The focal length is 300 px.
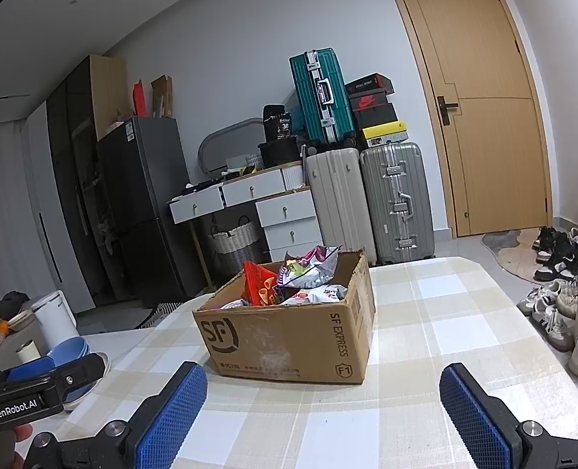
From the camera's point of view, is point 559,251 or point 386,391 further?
point 559,251

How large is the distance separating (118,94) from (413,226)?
3018 millimetres

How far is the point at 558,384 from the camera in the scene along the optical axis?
19.4 cm

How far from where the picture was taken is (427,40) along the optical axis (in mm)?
1989

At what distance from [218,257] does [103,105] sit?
77.88 inches

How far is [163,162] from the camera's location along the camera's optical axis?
7.815 feet

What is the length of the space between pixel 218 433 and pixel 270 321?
153 mm

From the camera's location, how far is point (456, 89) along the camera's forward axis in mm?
2053

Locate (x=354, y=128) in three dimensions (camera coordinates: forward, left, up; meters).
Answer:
(1.932, -0.427, 0.734)

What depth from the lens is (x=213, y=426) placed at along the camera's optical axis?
30.4 cm

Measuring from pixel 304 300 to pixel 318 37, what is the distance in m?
2.550

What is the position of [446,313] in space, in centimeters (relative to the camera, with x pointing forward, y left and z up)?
(41.5, -24.8, -12.0)

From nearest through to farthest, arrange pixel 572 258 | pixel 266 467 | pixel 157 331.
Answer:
pixel 266 467
pixel 157 331
pixel 572 258

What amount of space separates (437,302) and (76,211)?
3.367m

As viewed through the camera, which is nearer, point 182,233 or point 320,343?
point 320,343

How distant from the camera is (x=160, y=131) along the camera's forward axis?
2.378 meters

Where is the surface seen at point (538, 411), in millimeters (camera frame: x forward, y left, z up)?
(179, -246, -166)

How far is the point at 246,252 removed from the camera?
2233 millimetres

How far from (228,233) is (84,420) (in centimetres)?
185.2

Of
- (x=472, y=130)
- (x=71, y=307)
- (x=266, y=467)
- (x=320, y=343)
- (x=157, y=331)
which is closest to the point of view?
(x=266, y=467)

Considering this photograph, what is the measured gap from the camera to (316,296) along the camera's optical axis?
35.5 centimetres

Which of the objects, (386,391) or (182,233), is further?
(182,233)

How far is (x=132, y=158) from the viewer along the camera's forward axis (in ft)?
7.168
